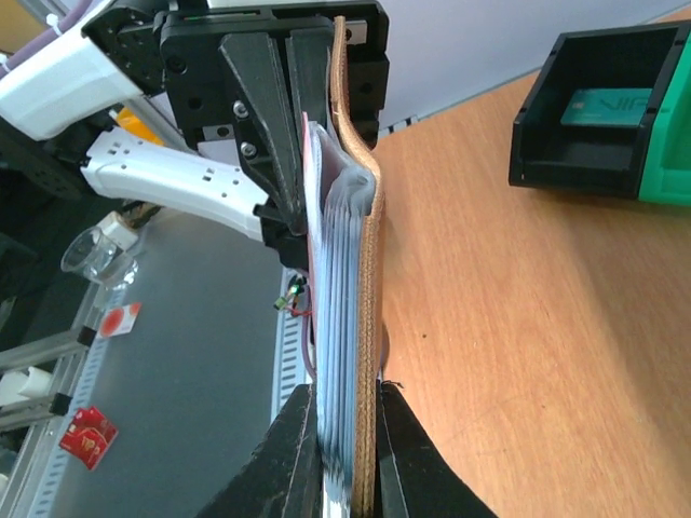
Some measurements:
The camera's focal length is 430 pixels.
From the camera's viewpoint, the closer of the point at 176,413 and the point at 454,355 is the point at 454,355.
The camera is separated from the point at 556,171 by 0.421 m.
From the point at 176,413 to the point at 301,113 it is 0.492 m.
The point at 466,259 is at a depth of 0.464 m.
The point at 301,113 is at a depth of 0.154 m.
Relative to the camera, the point at 422,58 sits at a depth of 0.645 m.
